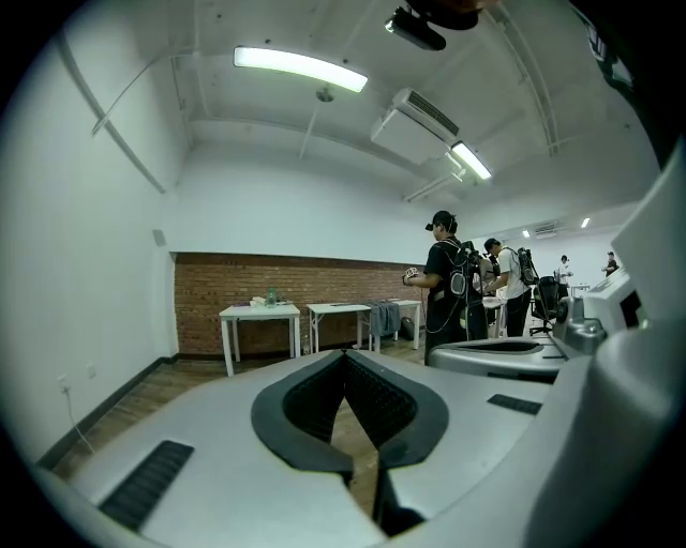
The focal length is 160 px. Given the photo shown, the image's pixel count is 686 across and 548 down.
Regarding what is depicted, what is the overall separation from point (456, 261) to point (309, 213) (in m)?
1.903

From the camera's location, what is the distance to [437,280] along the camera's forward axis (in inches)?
42.76

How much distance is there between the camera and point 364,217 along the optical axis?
2612mm

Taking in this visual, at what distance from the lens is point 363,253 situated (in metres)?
2.544

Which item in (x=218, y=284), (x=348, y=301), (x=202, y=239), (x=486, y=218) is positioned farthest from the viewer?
(x=486, y=218)

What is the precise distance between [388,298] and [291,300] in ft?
5.552

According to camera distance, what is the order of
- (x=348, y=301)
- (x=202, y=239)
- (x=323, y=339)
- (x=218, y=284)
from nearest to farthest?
(x=202, y=239) < (x=218, y=284) < (x=323, y=339) < (x=348, y=301)

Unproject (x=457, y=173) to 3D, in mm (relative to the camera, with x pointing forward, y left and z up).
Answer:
(2045, -1855, 1580)

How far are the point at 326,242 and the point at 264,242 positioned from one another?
0.846 metres

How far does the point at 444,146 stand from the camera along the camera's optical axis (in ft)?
5.089

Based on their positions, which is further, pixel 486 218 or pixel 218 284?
pixel 486 218

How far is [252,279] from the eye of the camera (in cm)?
195.2

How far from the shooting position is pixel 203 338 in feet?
5.234

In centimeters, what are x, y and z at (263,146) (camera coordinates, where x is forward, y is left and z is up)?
(194.3, 118.7, 190.8)

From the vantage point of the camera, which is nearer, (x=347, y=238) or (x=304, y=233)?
(x=304, y=233)

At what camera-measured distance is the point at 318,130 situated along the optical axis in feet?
6.101

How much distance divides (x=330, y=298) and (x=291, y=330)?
2.387 feet

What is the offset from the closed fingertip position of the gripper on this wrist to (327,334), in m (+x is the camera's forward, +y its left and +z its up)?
(2.148, 0.215, -0.860)

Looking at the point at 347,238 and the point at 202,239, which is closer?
the point at 202,239

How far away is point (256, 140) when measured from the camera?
1.814 m

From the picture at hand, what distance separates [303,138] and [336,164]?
2.336ft

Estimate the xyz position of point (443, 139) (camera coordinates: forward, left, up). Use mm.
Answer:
(1493, -1272, 1663)

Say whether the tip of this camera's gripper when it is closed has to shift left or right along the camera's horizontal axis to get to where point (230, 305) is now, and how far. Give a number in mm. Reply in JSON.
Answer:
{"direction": "left", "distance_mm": 1411}

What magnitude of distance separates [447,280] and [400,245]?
1.955 meters

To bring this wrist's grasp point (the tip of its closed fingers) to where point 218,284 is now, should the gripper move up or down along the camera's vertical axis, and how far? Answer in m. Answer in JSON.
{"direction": "down", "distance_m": 0.104}

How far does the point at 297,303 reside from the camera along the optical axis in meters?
2.168

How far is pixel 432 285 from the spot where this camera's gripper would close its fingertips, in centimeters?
119.9
